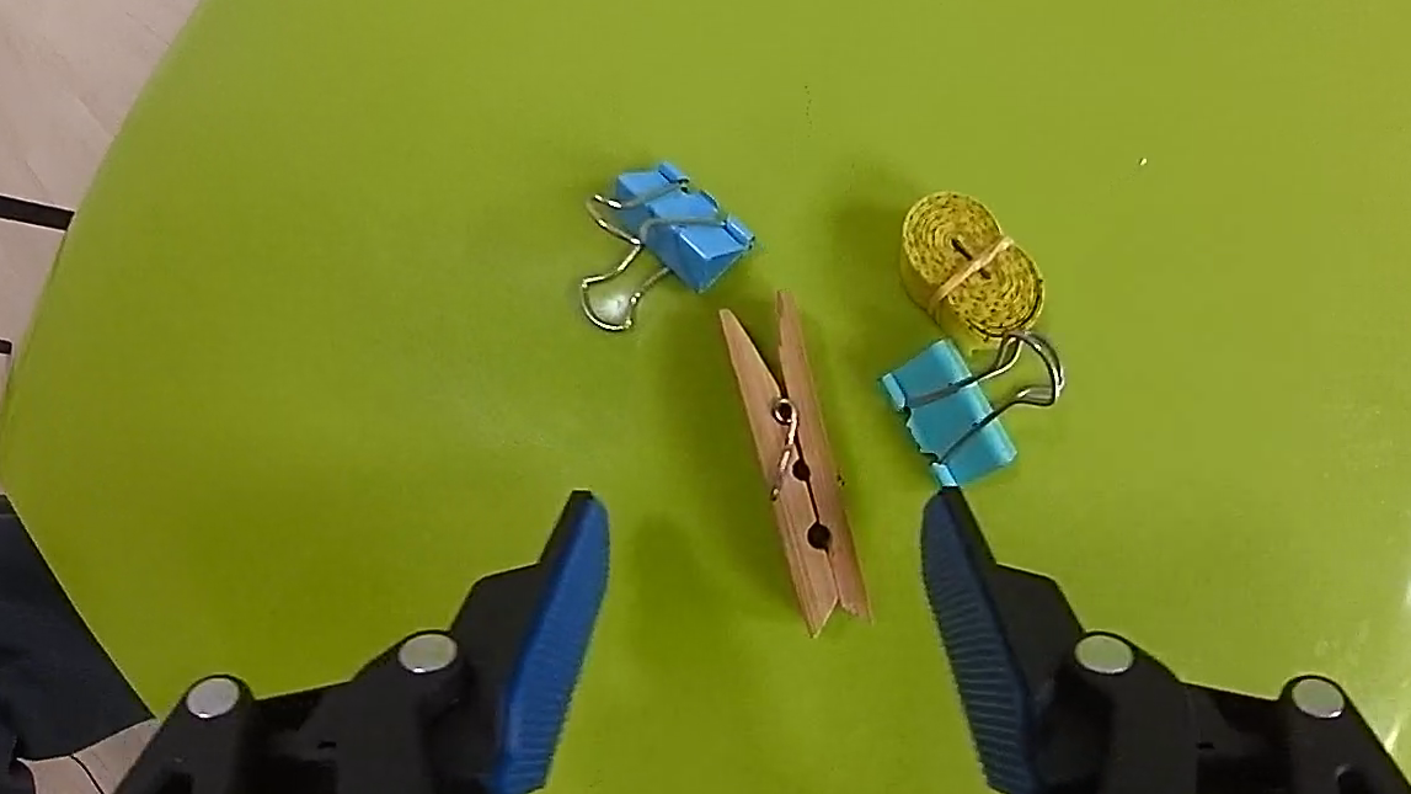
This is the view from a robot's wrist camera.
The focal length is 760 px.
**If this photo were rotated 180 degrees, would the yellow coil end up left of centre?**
Yes

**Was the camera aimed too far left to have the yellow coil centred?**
Yes

